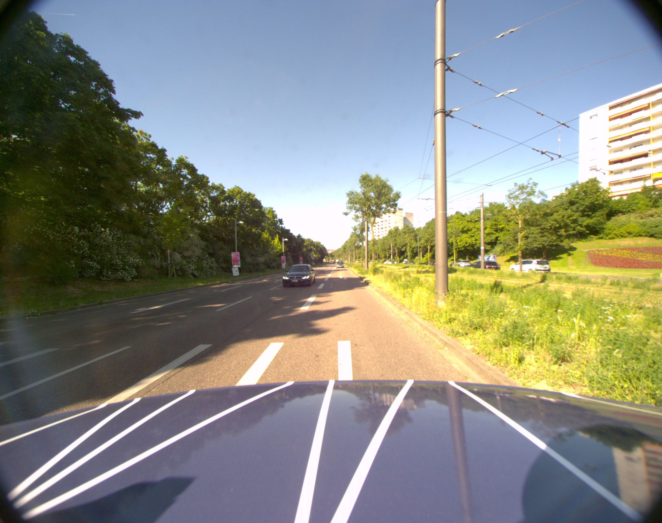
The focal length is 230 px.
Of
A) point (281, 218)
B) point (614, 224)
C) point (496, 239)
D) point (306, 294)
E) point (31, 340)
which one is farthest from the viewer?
point (281, 218)

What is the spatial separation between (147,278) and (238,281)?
24.6ft

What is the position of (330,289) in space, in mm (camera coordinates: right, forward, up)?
(-138, 13871, -1531)

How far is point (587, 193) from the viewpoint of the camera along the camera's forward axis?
3466cm

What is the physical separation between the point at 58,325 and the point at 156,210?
16.2 meters

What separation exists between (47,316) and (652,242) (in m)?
56.9

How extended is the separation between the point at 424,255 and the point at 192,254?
7048 cm

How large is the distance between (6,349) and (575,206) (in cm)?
5454

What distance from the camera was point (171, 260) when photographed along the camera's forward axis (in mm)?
20566

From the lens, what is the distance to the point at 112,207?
11.2 meters

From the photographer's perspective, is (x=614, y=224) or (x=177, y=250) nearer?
(x=177, y=250)

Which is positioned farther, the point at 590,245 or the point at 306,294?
the point at 590,245

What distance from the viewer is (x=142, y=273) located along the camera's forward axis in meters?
16.5

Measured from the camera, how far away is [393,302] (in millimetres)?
8243

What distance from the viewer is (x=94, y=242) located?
47.2 feet

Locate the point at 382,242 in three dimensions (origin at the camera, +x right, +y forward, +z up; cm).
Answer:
(1507, 6905, 652)

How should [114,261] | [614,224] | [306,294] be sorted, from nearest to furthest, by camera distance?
[306,294]
[114,261]
[614,224]

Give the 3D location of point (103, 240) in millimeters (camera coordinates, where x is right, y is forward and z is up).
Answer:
(-14581, 14816, 1473)

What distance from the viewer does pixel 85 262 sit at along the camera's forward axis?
13.6 m

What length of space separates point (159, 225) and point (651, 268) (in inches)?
1960

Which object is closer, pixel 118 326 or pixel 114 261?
pixel 118 326

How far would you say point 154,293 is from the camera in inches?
523

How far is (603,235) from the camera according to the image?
114ft
